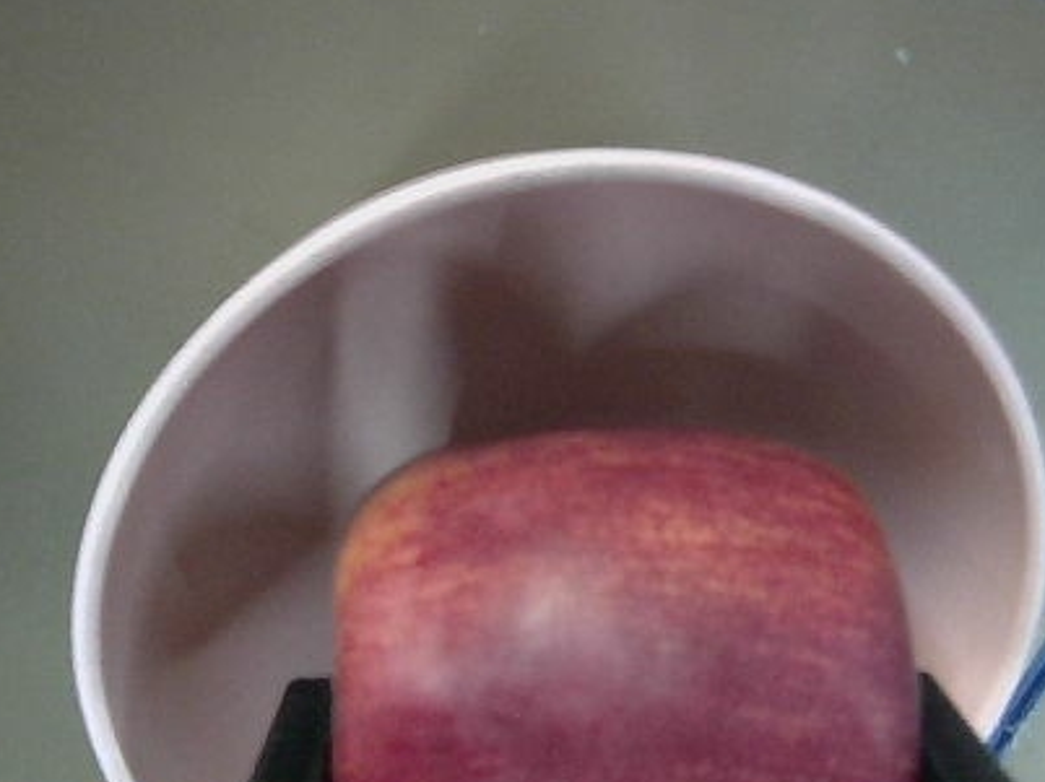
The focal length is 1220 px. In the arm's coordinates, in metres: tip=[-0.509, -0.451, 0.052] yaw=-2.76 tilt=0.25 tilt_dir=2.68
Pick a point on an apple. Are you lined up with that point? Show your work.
Apple: pixel (630, 707)
Going straight down, the gripper lands at: (608, 737)
Offset right in the picture ≈ -0.003 m
Offset up in the picture ≈ 0.024 m
Picture right, in the arm's axes = (cos(yaw), sin(yaw)) = (cos(-2.76), sin(-2.76)) = (-0.928, -0.372)
Picture up, in the arm's axes = (-sin(yaw), cos(yaw)) = (0.372, -0.928)
Move = offset right × picture right + offset up × picture up = -0.003 × (-0.928, -0.372) + 0.024 × (0.372, -0.928) = (0.012, -0.021) m
Goal = tip + move = (-0.509, -0.451) + (0.012, -0.021) = (-0.497, -0.472) m
Distance to move = √(0.012² + (-0.021)²) = 0.024 m
Lined up (within 0.02 m)? 0.024 ≥ 0.02, so no
